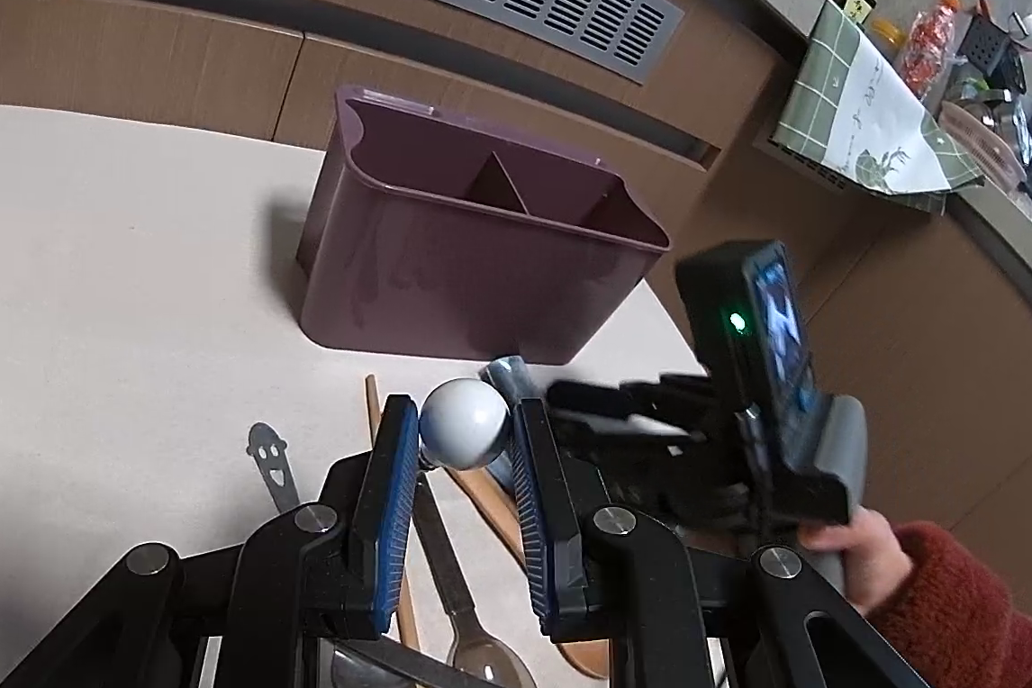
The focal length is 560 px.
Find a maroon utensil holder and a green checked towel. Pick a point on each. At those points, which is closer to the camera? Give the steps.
Maroon utensil holder: at (451, 233), depth ~ 24.6 cm
Green checked towel: at (852, 120), depth ~ 51.9 cm
Comparison: 24.6 < 51.9
Closer: maroon utensil holder
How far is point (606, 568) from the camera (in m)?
0.069
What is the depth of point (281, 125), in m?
0.398
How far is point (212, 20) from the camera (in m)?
0.326
